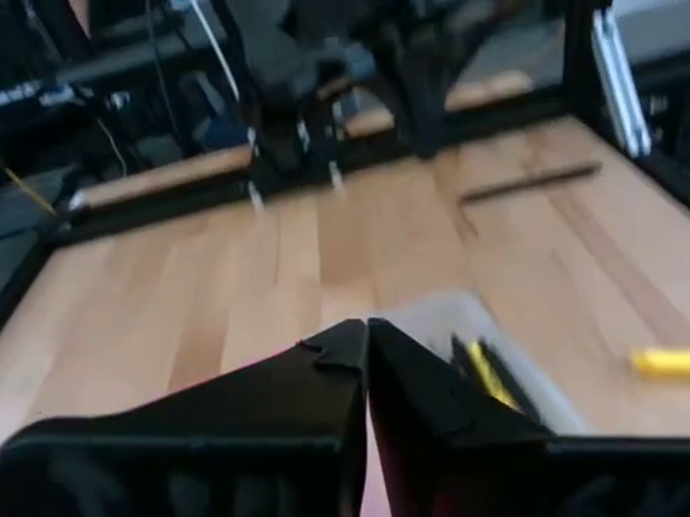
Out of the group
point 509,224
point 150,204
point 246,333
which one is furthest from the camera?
point 150,204

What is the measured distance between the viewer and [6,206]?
10.242ft

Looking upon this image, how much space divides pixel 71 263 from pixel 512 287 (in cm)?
54.2

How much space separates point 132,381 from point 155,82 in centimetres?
65.3

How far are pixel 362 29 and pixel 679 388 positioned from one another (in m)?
0.308

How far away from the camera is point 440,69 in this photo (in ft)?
1.049

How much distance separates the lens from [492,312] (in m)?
0.376

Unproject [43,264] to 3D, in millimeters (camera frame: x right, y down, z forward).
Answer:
(-411, 9, 610)

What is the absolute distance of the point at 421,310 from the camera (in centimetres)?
35.7

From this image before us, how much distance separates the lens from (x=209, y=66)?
841mm

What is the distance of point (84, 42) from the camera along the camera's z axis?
860 mm

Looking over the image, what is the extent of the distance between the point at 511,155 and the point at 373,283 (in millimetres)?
246

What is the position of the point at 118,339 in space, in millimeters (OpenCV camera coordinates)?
(-229, 82, 456)

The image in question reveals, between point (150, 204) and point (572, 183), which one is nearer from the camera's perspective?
point (572, 183)

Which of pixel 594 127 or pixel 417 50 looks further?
pixel 594 127

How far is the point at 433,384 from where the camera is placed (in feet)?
0.247

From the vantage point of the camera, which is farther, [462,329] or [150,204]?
[150,204]

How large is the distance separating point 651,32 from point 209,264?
595 mm

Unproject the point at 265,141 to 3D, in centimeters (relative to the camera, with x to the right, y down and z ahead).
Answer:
(-9.9, -14.4, 56.9)

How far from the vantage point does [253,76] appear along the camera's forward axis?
512 mm

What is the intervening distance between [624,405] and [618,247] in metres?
0.156

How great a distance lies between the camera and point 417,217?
19.59 inches

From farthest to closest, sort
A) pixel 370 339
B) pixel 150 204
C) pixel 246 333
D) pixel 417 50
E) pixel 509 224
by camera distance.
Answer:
pixel 150 204
pixel 509 224
pixel 246 333
pixel 417 50
pixel 370 339
